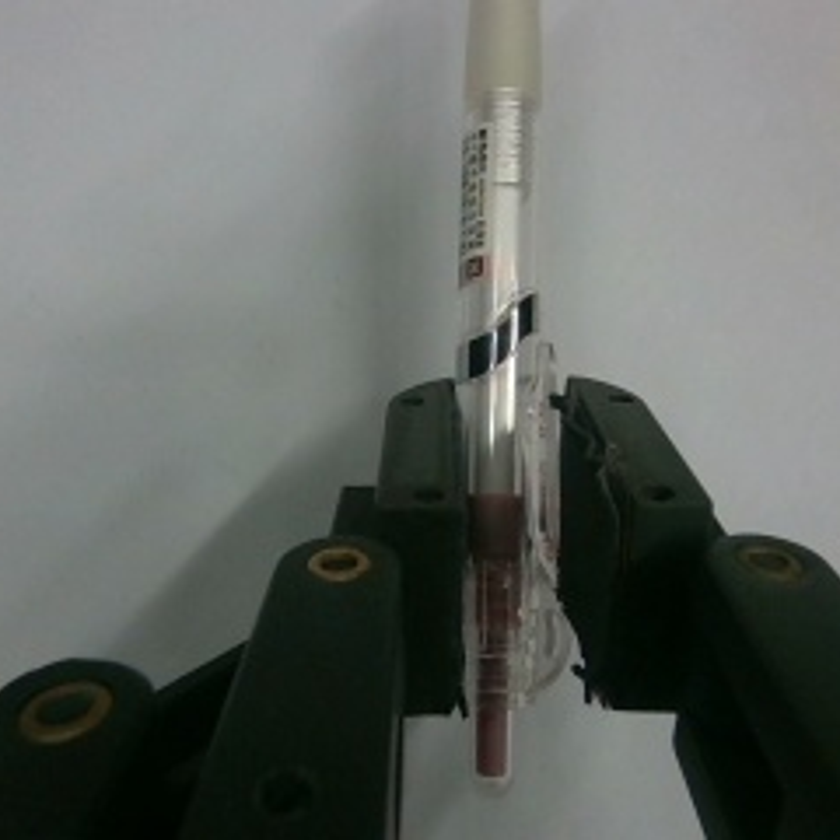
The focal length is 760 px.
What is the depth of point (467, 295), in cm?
9.2
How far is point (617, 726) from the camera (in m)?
0.12
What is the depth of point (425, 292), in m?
0.14
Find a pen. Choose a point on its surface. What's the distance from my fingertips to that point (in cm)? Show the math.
Where the fingertips would meet: pixel (501, 471), depth ≈ 11.4 cm
Pen: pixel (516, 628), depth ≈ 8.8 cm
Forward = object depth - fingertip depth = 8.8 - 11.4 = -2.6 cm
Right of the fingertips ≈ 0.0 cm
Down from the fingertips ≈ 1.6 cm
Distance = √(forward² + right² + down²) = √((-2.6)² + 0.0² + 1.6²) = 3.1 cm
